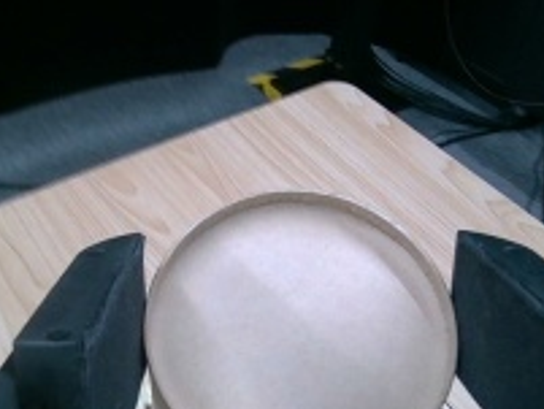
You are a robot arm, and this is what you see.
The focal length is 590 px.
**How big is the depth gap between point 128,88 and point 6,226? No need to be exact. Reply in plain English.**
Around 103 cm deeper.

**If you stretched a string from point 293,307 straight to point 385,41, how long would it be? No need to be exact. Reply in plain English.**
Around 160 cm, point to point.

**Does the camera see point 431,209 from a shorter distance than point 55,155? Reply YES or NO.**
YES

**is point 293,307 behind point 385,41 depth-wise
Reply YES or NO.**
NO

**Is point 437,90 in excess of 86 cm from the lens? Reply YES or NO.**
YES

